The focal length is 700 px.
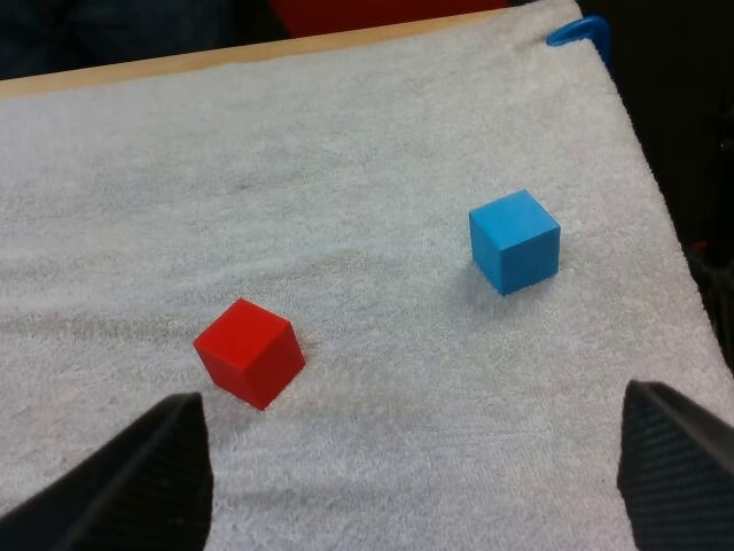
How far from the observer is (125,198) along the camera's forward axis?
53.0cm

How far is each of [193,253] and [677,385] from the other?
0.31 meters

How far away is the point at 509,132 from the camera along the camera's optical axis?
50.9 centimetres

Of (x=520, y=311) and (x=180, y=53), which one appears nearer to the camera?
(x=520, y=311)

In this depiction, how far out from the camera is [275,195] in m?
0.50

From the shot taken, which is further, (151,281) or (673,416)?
(151,281)

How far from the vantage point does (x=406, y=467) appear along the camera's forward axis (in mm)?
338

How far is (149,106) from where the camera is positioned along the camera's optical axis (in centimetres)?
61.2

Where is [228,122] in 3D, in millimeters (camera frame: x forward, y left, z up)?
(578, 121, 135)

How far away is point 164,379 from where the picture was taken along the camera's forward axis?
0.40 m

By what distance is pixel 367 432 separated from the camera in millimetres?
356

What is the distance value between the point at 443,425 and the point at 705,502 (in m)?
0.27

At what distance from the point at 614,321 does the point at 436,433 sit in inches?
4.53

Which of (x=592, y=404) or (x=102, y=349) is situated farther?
(x=102, y=349)

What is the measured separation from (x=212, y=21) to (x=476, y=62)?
13.29 inches

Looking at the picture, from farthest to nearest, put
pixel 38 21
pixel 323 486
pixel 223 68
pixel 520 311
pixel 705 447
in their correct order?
pixel 38 21 > pixel 223 68 > pixel 520 311 > pixel 323 486 > pixel 705 447

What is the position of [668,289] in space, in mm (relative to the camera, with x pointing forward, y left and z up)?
(384, -160, -2)

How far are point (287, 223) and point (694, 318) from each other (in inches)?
10.29

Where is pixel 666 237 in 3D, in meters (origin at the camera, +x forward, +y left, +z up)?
(0.411, -0.170, 0.029)

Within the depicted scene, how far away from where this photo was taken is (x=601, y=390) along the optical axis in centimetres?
34.8

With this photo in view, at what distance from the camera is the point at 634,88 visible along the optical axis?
99.8 centimetres

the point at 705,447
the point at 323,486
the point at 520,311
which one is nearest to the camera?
the point at 705,447
